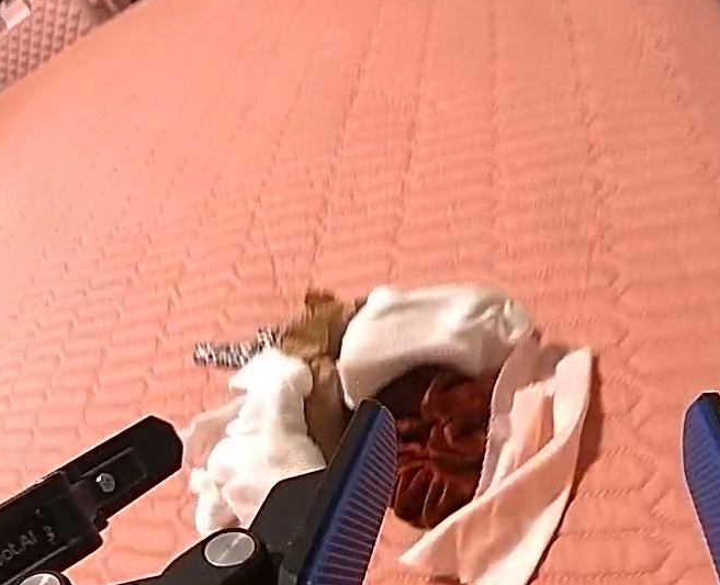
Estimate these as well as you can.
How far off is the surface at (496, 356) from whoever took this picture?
11.3 in
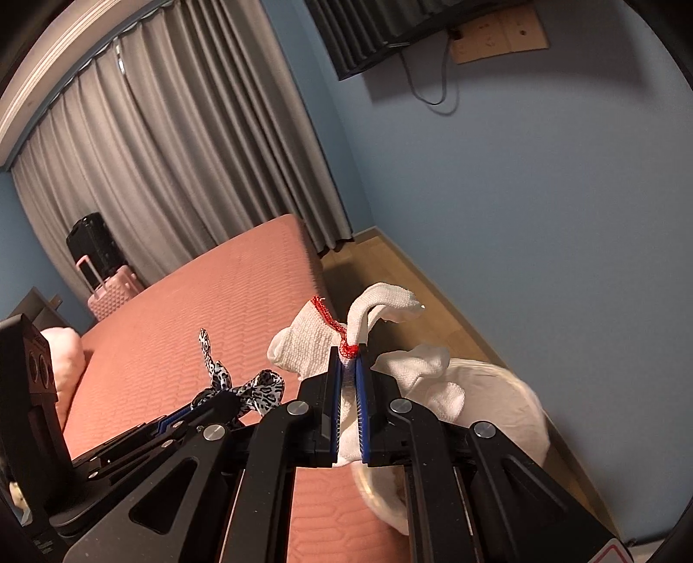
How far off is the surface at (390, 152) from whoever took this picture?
39.8 in
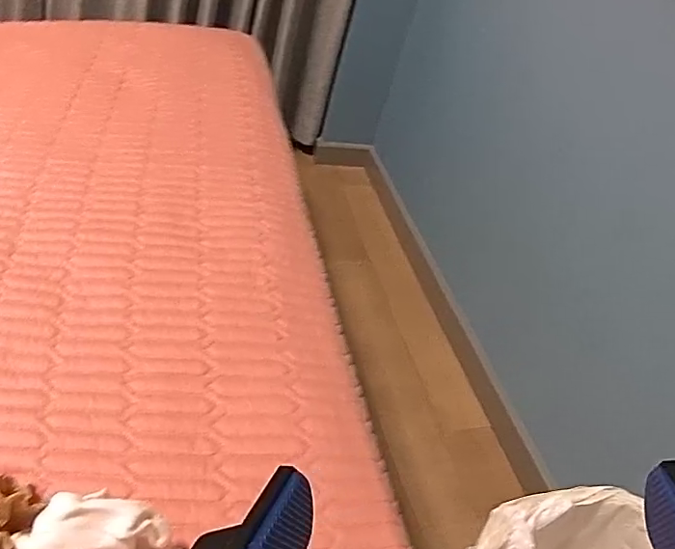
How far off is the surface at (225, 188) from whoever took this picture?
25.8 in
